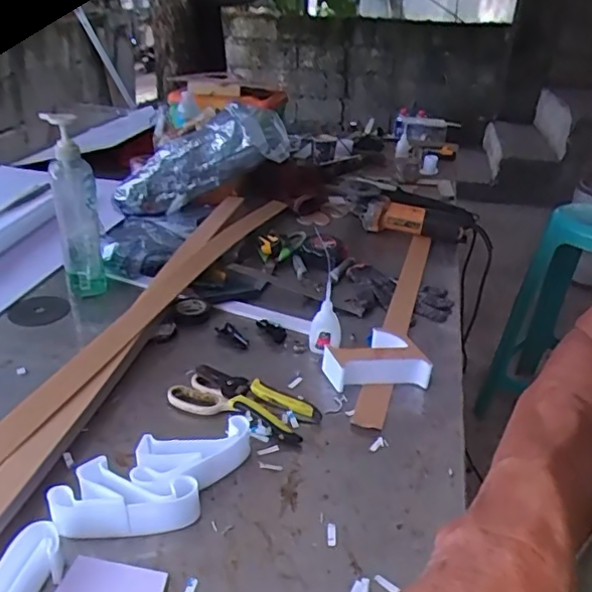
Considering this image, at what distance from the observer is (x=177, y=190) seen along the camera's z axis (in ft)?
3.967

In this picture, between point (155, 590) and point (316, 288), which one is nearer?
point (155, 590)

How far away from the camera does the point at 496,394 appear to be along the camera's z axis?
76.17 inches

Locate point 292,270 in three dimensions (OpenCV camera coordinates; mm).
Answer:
(-7, -48, 1075)

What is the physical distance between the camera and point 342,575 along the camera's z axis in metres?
0.528

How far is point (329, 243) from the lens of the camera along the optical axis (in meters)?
1.105

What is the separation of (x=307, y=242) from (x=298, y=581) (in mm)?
702

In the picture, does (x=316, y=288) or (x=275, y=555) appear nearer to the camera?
(x=275, y=555)

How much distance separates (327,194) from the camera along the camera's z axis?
58.30 inches

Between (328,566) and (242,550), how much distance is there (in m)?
0.083

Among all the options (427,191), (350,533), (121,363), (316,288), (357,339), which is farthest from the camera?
(427,191)

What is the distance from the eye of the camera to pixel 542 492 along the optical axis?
24.3 centimetres

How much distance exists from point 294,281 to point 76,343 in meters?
0.386

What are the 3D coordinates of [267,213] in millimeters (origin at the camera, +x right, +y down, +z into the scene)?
(-63, -180, 1261)

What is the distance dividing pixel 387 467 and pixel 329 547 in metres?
0.130

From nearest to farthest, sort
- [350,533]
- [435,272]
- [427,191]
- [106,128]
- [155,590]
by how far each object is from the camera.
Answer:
[155,590]
[350,533]
[435,272]
[427,191]
[106,128]

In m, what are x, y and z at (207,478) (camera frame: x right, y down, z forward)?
(-0.092, 0.190, 0.600)

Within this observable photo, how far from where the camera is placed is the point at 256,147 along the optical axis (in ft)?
4.007

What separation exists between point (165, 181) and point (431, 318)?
63.1 cm

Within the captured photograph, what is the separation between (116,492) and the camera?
549 millimetres

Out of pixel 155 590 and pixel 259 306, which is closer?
pixel 155 590

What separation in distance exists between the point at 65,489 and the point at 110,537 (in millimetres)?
62

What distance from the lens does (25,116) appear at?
7.541 ft
